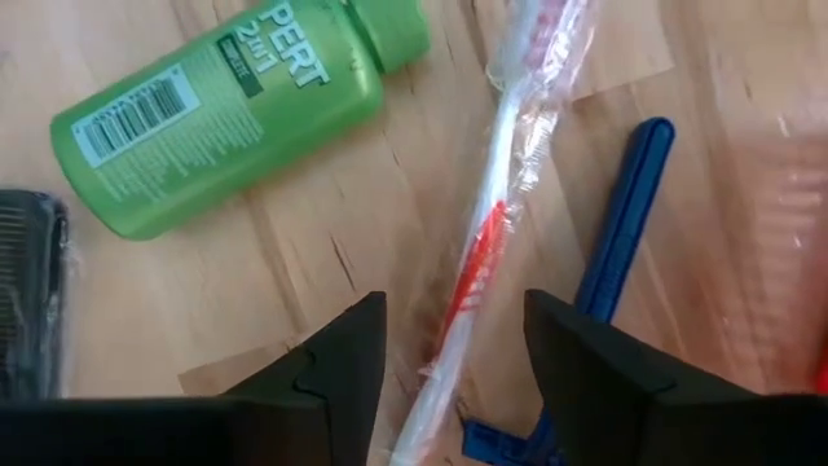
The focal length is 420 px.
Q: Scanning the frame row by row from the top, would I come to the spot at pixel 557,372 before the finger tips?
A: no
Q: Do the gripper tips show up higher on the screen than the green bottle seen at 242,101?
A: no
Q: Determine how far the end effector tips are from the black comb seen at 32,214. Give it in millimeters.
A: 130 millimeters
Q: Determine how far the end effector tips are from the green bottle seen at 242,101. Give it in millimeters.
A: 73 millimeters
